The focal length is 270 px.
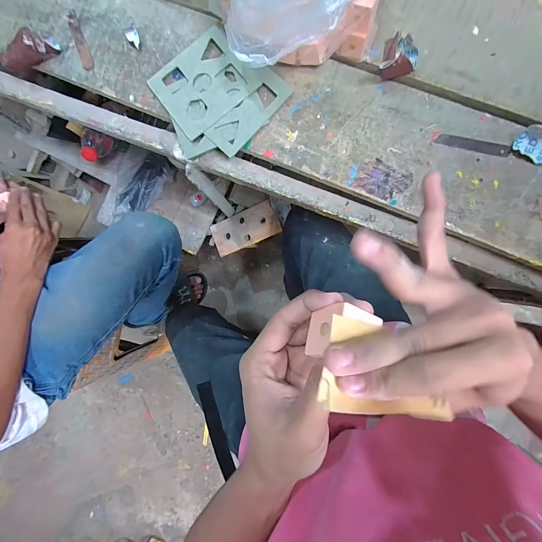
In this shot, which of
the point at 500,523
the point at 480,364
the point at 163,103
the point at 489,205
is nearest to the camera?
the point at 480,364

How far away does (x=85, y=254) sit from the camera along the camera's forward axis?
43.7 centimetres

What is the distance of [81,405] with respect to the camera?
3.697ft

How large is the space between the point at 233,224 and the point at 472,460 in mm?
650

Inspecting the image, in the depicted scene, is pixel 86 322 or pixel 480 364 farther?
pixel 86 322

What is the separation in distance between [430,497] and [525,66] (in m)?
0.545

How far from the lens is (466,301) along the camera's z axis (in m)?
0.155

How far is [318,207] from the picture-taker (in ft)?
1.401

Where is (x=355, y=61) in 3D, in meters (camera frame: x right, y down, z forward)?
(0.123, -0.304, 0.395)

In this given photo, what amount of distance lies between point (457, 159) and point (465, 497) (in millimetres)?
388

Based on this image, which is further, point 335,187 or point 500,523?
point 335,187

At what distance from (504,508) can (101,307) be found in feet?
1.626

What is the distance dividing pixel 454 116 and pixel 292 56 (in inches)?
9.81

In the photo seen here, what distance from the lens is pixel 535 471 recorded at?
0.205 m

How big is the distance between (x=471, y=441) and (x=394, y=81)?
1.489 ft

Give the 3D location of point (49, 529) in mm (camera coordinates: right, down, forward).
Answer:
(-964, 1126, 1186)

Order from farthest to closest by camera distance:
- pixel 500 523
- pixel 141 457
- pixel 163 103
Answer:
pixel 141 457, pixel 163 103, pixel 500 523

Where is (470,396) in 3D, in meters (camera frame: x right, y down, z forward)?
(0.116, 0.073, 0.158)

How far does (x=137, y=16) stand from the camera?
44.3 centimetres

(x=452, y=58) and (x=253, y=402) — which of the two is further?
(x=452, y=58)

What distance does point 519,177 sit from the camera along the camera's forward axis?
37.4 cm

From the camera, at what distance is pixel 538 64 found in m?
0.383

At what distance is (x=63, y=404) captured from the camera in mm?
1094
